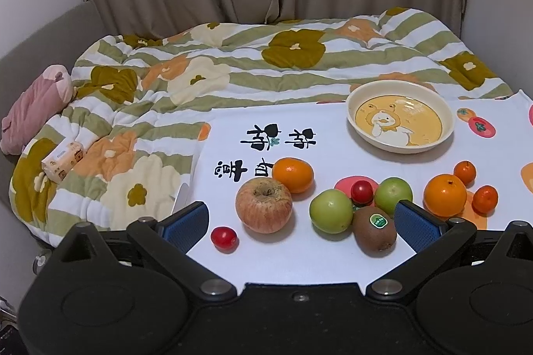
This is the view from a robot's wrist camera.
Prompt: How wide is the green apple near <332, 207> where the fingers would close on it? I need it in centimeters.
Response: Just about 5.3 cm.

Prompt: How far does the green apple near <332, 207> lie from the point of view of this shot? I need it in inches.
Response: Its depth is about 13.6 in.

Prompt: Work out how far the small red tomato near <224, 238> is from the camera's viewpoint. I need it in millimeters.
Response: 346 mm.

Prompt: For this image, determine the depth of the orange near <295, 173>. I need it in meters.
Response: That's 0.393 m.

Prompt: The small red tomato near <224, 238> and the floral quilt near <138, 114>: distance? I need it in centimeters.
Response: ~80.8 cm

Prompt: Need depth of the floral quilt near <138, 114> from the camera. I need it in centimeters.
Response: 94.3 cm.

